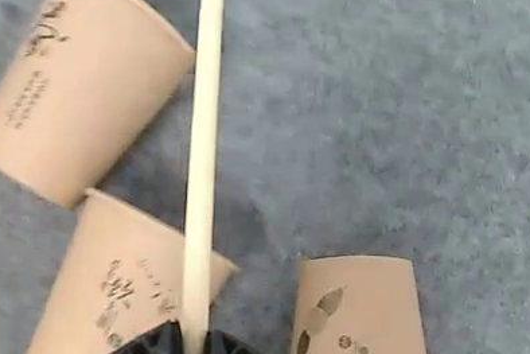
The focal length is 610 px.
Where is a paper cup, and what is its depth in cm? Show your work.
Pixel: (100, 61)
Edge pixels: (18, 51), (142, 128)
Size in the image = √((142 - 18)² + (128 - 51)²) = 146 px
Real size ≈ 5.9 cm
Depth = focal length × real size / size in the image = 610 × 5.9 / 146 = 24.7 cm
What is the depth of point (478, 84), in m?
0.333
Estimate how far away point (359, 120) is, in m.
0.322
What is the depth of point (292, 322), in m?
0.310
